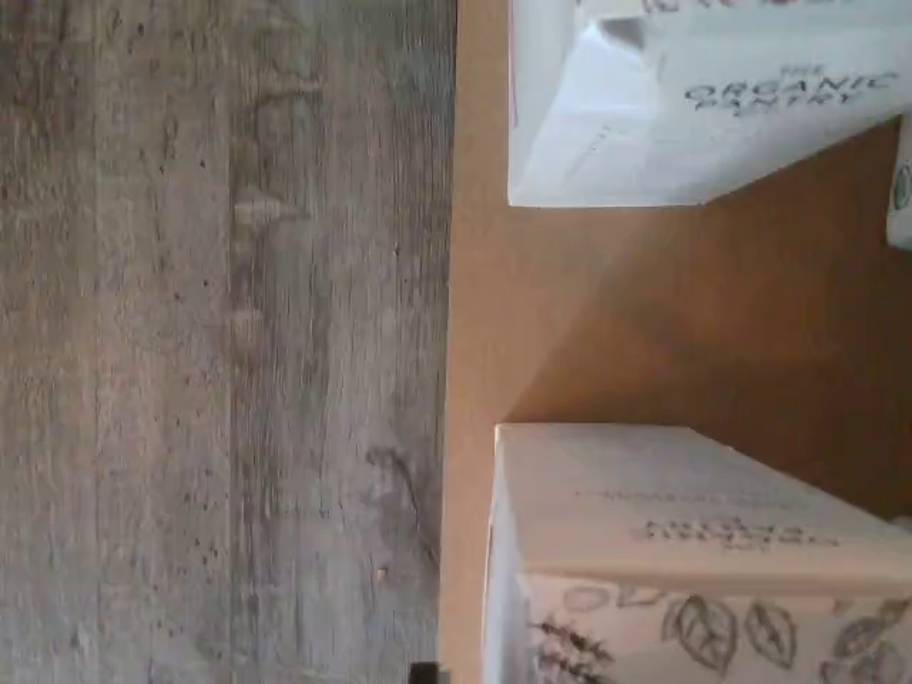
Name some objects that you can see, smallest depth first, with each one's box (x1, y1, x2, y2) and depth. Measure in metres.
- white printed box: [483, 425, 912, 684], 0.118 m
- white printed box: [507, 0, 912, 207], 0.139 m
- brown cardboard sheet: [439, 0, 912, 684], 0.291 m

